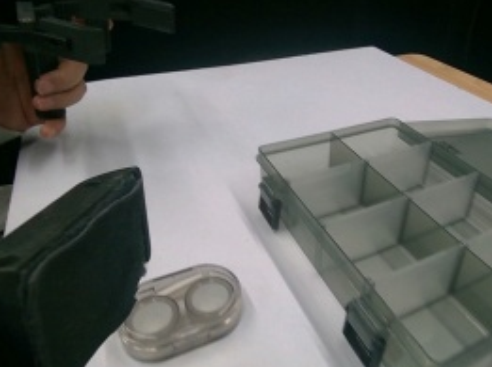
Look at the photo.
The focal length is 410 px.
How wide is the case where the fingers would close on it in millimeters? Number only.
41
How far does the case extend at its longest in millimeters? Number only.
63
At what distance from the camera does the case appear in millimeters? Number only.
211
